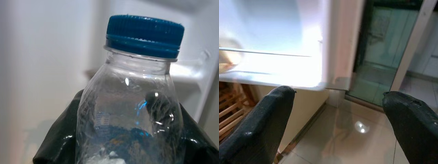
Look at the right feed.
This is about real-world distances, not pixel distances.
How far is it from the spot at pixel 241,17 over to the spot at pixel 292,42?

10 centimetres

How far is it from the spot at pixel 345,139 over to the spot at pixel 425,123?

90 centimetres

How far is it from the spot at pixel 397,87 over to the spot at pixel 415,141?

91 centimetres

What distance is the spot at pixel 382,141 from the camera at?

88 centimetres

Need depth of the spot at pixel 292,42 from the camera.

27 centimetres

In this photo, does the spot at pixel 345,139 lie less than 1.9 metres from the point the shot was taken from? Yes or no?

Yes

